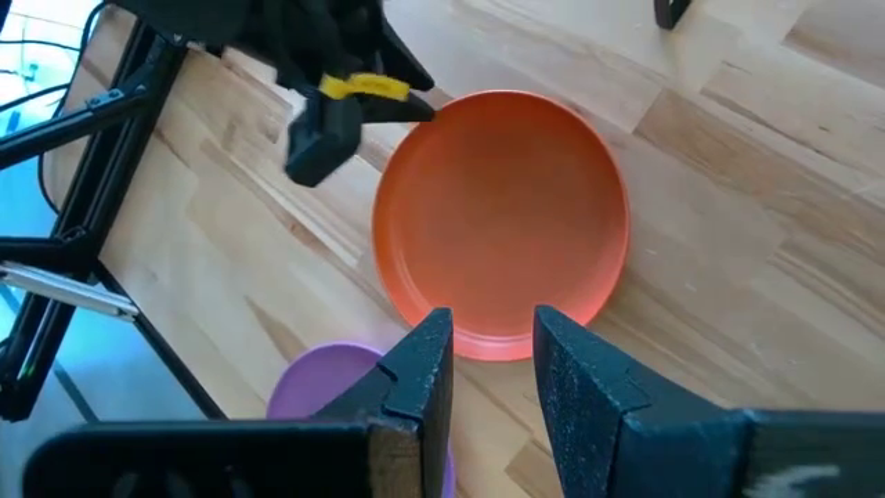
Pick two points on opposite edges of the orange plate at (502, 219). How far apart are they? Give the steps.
Real span ≈ 19.9 cm
Edges: (387, 290), (612, 156)
Span in the image = √((612 - 387)² + (290 - 156)²) = 262 px
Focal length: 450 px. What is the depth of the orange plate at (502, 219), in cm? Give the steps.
Depth = focal length · real span / span in the image = 450 · 19.9 / 262 = 34.2 cm
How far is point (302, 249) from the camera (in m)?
0.441
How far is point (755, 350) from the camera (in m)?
0.289
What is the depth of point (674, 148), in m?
0.310
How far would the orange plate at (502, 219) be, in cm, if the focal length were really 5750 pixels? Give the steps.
Depth = focal length · real span / span in the image = 5750 · 19.9 / 262 = 436.7 cm
